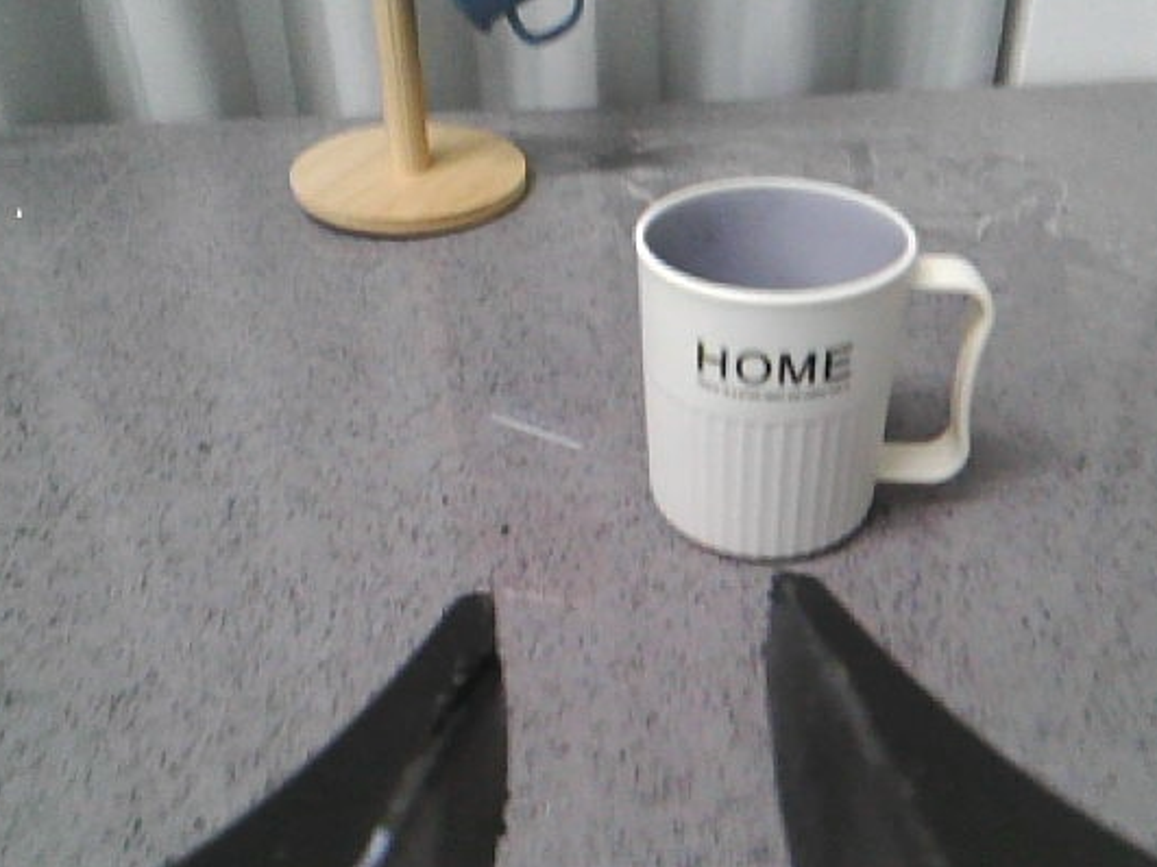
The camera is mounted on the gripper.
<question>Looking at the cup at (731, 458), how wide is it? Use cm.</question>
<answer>roughly 10.0 cm</answer>
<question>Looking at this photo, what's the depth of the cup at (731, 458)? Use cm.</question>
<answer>roughly 30.5 cm</answer>
